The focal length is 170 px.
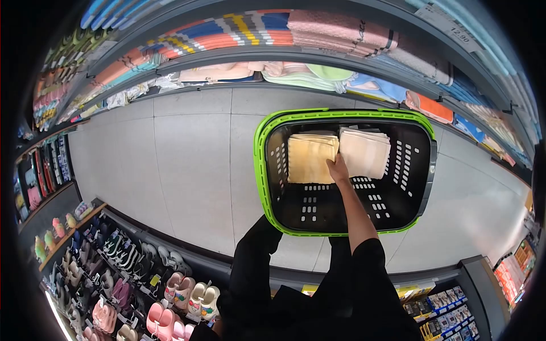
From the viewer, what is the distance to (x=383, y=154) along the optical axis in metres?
0.567

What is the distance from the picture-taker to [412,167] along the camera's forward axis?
444 mm

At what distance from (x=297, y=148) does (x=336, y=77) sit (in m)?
0.288

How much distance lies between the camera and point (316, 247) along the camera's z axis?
109.8 cm

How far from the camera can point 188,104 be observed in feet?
2.676

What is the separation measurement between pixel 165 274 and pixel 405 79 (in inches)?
69.72

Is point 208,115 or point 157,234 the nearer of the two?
point 208,115

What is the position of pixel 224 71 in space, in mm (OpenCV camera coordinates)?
(-204, -393, 506)

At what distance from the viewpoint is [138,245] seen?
1301 millimetres

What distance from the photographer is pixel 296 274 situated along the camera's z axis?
1.247 m

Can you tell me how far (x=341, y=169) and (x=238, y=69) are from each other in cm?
49.4

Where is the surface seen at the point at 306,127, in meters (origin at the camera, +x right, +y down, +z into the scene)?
(0.117, -0.251, 0.770)

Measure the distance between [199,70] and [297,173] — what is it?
55.8cm

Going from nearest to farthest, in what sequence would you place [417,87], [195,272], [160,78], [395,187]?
[417,87]
[395,187]
[160,78]
[195,272]

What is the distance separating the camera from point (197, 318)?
75.2 cm

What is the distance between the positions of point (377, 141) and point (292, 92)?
1.439ft

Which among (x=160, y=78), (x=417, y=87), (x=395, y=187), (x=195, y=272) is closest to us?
(x=417, y=87)

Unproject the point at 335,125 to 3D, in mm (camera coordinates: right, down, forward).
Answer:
(240, -249, 722)

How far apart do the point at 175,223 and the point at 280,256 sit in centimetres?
89.3

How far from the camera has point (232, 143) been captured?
2.896ft

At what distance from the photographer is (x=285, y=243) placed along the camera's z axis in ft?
3.659

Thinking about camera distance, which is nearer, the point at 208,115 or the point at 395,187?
the point at 395,187

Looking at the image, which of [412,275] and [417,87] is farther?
[412,275]
